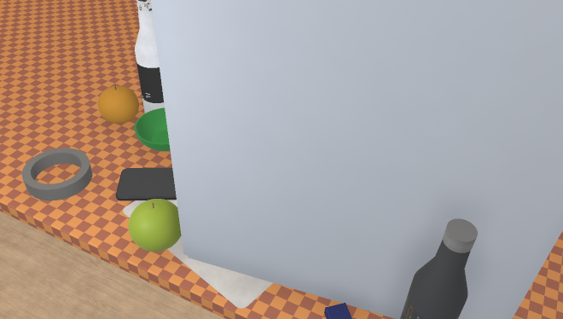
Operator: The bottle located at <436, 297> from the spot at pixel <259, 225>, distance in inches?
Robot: 9.2in
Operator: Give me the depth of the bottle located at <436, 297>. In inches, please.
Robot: 21.3in
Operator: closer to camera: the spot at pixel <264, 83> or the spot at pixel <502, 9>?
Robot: the spot at pixel <502, 9>
